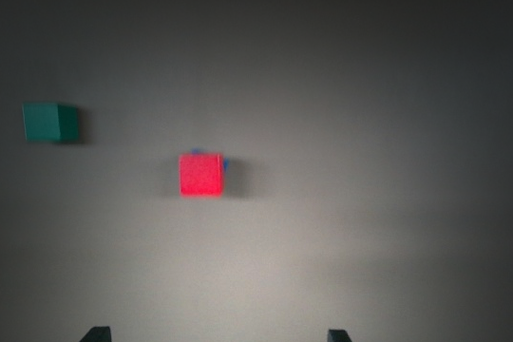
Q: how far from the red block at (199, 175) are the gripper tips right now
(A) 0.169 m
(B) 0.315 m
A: (B) 0.315 m
